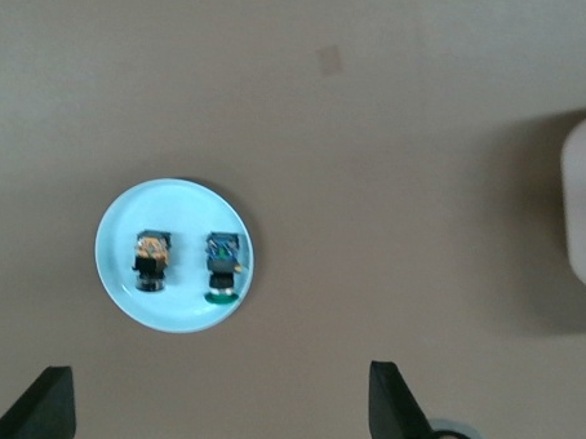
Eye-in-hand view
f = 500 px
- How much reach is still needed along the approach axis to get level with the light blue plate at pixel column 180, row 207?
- 16.4 inches
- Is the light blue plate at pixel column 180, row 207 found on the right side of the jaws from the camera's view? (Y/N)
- N
